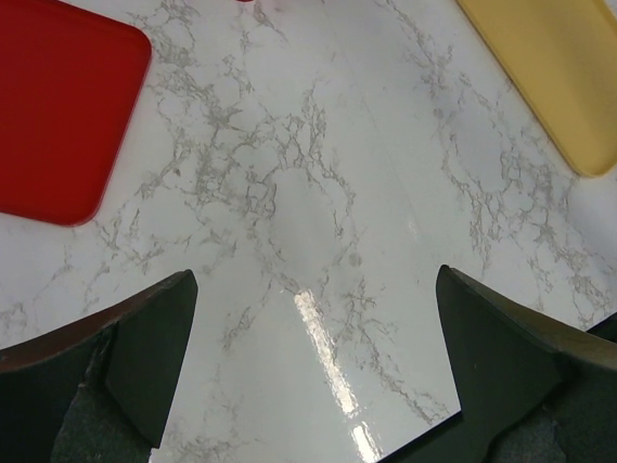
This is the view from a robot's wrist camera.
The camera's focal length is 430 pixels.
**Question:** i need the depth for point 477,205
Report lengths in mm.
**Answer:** 449 mm.

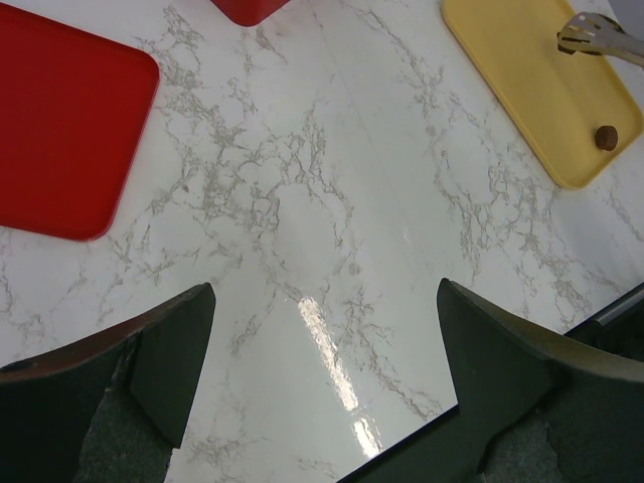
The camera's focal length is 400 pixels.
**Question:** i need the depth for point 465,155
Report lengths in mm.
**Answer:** 470 mm.

